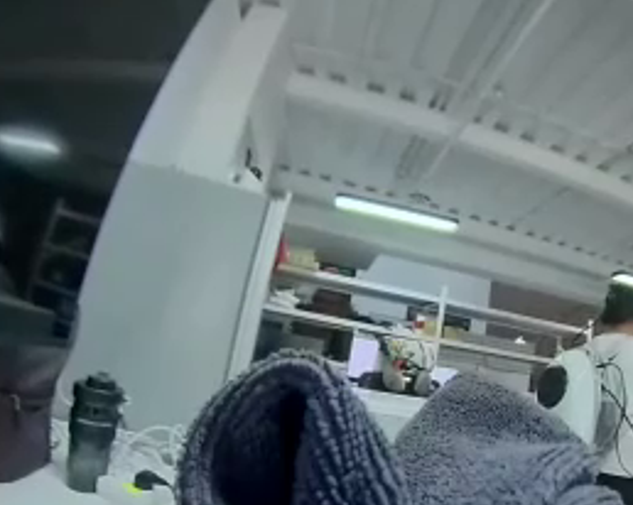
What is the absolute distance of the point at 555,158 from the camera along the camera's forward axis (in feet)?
8.421

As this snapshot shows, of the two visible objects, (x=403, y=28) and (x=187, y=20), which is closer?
(x=187, y=20)

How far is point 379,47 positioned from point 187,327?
2.065 metres

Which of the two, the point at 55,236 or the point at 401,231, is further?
the point at 401,231

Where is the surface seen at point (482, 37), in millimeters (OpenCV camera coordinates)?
(908, -1291, 1898)

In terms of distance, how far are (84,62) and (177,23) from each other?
0.224m

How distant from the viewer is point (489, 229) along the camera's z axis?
4.112 m

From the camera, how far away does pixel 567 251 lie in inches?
160.06

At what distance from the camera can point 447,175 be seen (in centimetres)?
342.8

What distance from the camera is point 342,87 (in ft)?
8.601

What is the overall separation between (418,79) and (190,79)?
4.981ft

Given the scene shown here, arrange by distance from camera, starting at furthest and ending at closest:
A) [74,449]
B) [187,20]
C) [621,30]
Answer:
[621,30]
[187,20]
[74,449]

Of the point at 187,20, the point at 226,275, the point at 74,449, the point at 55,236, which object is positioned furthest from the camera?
the point at 226,275

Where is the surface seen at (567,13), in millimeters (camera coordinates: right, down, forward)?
(1245, -1324, 1521)

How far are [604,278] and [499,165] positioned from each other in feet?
9.405

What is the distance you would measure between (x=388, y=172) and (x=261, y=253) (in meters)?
2.837

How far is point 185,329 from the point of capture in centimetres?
101.2

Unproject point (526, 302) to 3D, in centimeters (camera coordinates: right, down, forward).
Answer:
(281.9, 64.6, 444.3)

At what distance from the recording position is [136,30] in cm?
50.3

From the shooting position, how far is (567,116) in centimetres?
220.2

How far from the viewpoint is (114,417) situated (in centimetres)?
56.9

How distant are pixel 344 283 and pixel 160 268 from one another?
2839 mm

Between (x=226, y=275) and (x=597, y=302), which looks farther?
(x=597, y=302)
